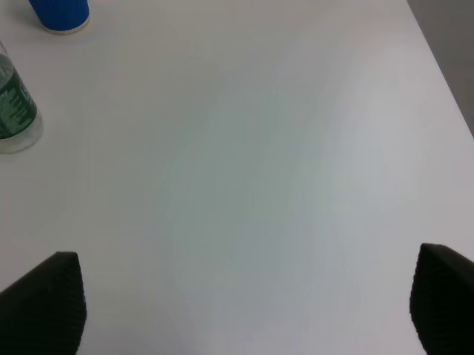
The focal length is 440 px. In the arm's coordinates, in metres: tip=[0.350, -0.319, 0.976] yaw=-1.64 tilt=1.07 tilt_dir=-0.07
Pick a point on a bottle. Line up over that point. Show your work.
Bottle: pixel (20, 116)
Where the gripper would land: below the image
Gap right in the image ≈ -0.189 m
Gap up in the image ≈ 0.236 m
Image right, in the arm's axes = (cos(yaw), sin(yaw)) = (cos(-1.64), sin(-1.64)) = (-0.069, -0.998)
Image up, in the arm's axes = (-sin(yaw), cos(yaw)) = (0.998, -0.069)
Move = gap right × image right + gap up × image up = -0.189 × (-0.069, -0.998) + 0.236 × (0.998, -0.069) = (0.249, 0.172) m
Target = tip + move = (0.350, -0.319) + (0.249, 0.172) = (0.599, -0.147) m
Length of the move = √(0.249² + 0.172²) = 0.303 m
Lined up before moving (within 0.02 m)? 0.303 ≥ 0.02, so no
